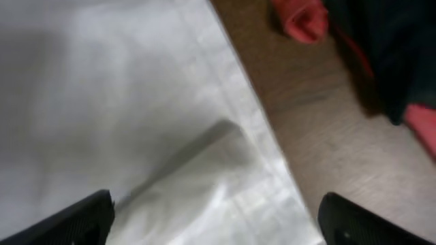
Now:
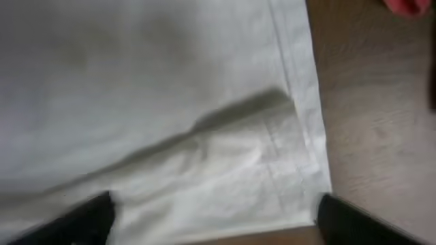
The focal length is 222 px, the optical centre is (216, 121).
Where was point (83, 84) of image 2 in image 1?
[34, 148]
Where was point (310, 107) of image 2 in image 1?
[260, 132]
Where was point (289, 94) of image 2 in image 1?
[237, 122]
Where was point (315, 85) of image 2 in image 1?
[258, 110]
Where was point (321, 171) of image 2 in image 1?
[291, 197]
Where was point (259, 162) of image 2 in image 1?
[226, 197]
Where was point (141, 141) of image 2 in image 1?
hidden
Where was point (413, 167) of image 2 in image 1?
[374, 173]
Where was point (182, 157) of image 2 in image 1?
[144, 213]
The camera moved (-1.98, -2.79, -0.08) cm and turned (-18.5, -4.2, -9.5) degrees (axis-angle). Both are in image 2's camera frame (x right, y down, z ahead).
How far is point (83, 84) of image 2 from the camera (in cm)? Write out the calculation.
Match in image 1: (34, 148)
Lens distortion: small
Without the rotation = (34, 148) rotated by (18.5, 4.2, 9.5) degrees = (58, 48)
Parallax in y = 48 − 84 = -36 px
Pixels from centre = 48 − 121 = -73 px
Depth = (focal length × move down − pixels from centre × move ahead) / parallax = (222 × (-2.79) − (-73) × (-0.08)) / (-36) = (-619.38 − 5.84) / (-36) = -625.22 / (-36) = 17.4 cm
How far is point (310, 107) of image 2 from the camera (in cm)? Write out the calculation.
Match in image 1: (260, 132)
Lens distortion: small
Without the rotation = (260, 132) rotated by (18.5, 4.2, 9.5) degrees = (283, 68)
Parallax in y = 68 − 107 = -39 px
Pixels from centre = 68 − 121 = -53 px
Depth = (focal length × move down − pixels from centre × move ahead) / parallax = (222 × (-2.79) − (-53) × (-0.08)) / (-39) = (-619.38 − 4.24) / (-39) = -623.62 / (-39) = 16.0 cm
